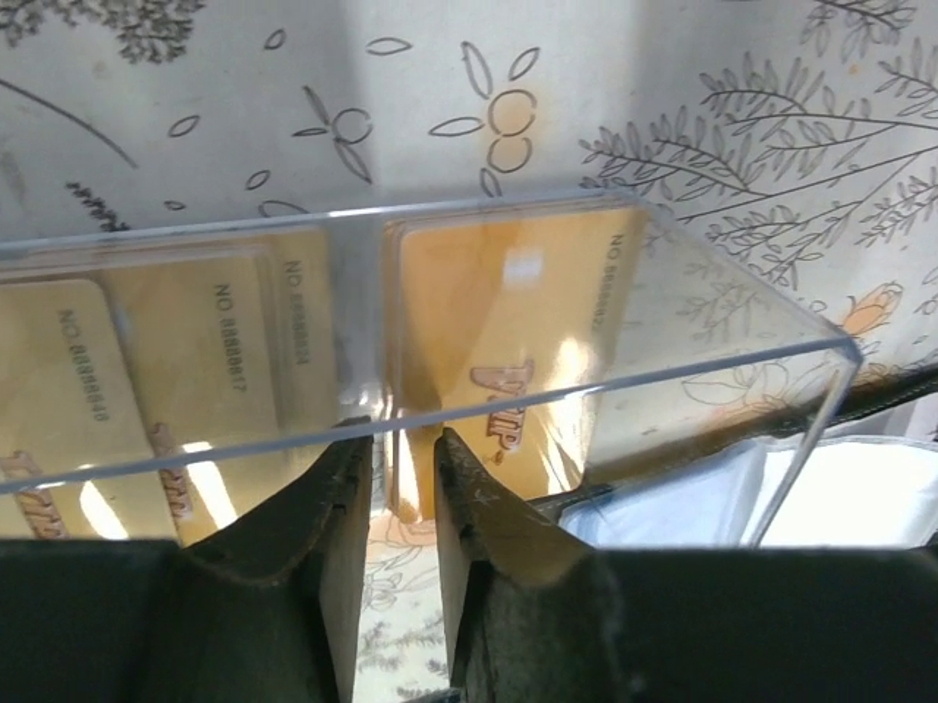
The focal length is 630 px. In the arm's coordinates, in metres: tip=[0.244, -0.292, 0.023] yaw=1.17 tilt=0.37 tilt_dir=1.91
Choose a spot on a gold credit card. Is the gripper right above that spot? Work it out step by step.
Gold credit card: pixel (24, 336)
Going straight down, the gripper lands at: (399, 437)
Gap right in the picture ≈ -0.067 m
Gap up in the picture ≈ 0.042 m
Picture right, in the arm's axes = (cos(yaw), sin(yaw)) = (cos(1.17), sin(1.17)) = (0.390, 0.921)
Picture up, in the arm's axes = (-sin(yaw), cos(yaw)) = (-0.921, 0.390)
Move = gap right × picture right + gap up × picture up = -0.067 × (0.390, 0.921) + 0.042 × (-0.921, 0.390) = (-0.065, -0.045) m
Target = tip + move = (0.244, -0.292) + (-0.065, -0.045) = (0.179, -0.337) m
Distance to move = √((-0.065)² + (-0.045)²) = 0.079 m
Lined up (within 0.02 m)? 0.079 ≥ 0.02, so no
